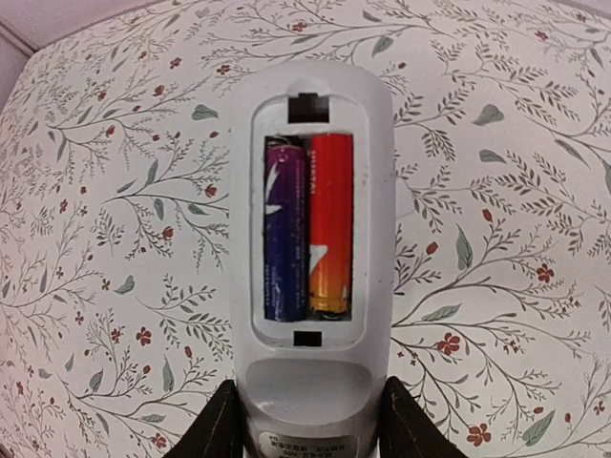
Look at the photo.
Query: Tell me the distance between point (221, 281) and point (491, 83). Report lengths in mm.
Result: 284
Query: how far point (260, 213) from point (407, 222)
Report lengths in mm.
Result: 171
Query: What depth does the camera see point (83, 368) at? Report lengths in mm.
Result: 253
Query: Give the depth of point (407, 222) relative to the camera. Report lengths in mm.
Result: 225
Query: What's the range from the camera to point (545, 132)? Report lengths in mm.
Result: 216
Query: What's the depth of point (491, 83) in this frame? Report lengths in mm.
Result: 237
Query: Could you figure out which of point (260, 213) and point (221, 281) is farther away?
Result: point (221, 281)
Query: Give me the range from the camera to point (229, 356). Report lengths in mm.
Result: 228
